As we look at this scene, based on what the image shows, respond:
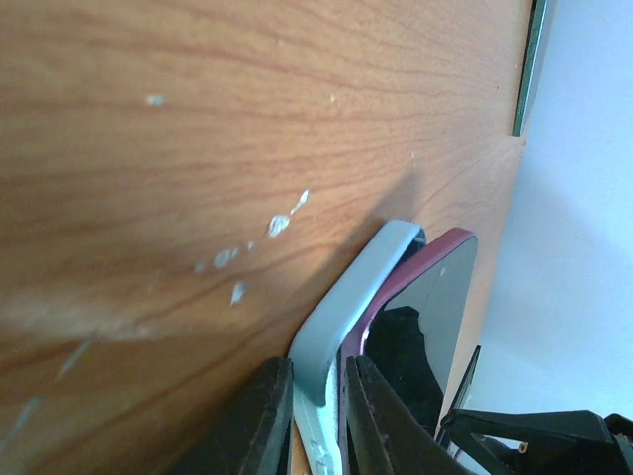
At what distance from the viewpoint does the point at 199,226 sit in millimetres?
64

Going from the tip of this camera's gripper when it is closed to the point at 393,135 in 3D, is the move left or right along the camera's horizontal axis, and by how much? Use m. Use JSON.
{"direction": "right", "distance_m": 0.024}

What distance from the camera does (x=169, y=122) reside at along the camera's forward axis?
54mm

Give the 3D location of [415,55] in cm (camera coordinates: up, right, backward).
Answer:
(6.0, 3.4, -12.6)

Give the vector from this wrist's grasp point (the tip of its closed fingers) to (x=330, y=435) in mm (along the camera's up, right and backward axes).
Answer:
(-21, 4, -14)

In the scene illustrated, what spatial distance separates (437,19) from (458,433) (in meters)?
0.202

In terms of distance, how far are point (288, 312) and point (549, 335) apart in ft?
2.188

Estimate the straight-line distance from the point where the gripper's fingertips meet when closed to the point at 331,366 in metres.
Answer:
0.005

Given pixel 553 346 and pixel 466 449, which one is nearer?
pixel 466 449

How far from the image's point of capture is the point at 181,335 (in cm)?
6.6

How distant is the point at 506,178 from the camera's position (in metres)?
0.443

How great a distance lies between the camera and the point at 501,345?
2.174 feet

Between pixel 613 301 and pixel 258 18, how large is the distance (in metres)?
0.684

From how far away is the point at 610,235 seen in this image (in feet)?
1.789

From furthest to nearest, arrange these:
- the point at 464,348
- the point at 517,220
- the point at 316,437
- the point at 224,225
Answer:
1. the point at 517,220
2. the point at 464,348
3. the point at 316,437
4. the point at 224,225

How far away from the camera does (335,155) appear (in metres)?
0.096

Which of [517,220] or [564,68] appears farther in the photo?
[517,220]

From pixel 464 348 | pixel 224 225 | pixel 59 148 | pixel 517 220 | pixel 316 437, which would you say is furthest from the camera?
pixel 517 220

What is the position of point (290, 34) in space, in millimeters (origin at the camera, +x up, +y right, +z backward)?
(38, -4, -71)

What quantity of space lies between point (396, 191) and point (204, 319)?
91 millimetres

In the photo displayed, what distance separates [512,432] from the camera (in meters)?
0.199

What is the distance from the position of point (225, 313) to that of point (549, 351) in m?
0.703

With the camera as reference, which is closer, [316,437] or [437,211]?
[316,437]

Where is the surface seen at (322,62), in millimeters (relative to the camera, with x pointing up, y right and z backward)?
(38, 2, -82)

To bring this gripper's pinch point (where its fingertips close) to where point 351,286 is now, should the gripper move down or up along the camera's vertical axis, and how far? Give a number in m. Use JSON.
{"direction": "up", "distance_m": 0.021}

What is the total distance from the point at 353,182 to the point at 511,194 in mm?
525

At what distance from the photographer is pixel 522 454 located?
0.724 ft
